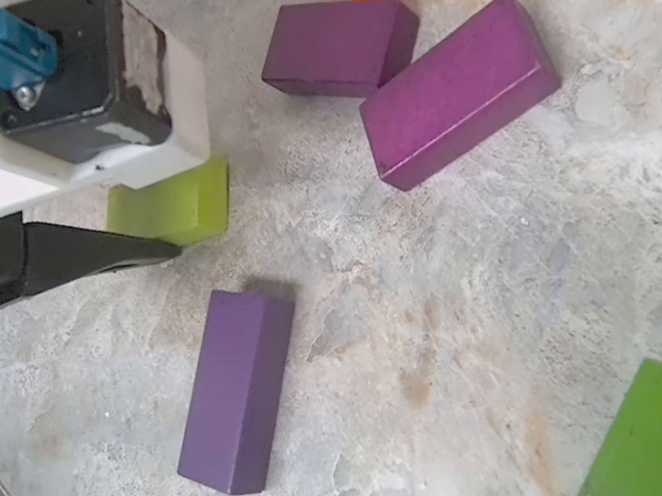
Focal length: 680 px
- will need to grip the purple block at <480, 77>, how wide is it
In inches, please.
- 1.3 inches
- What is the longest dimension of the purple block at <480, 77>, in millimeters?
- 62 millimeters
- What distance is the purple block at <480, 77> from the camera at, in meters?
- 0.201 meters
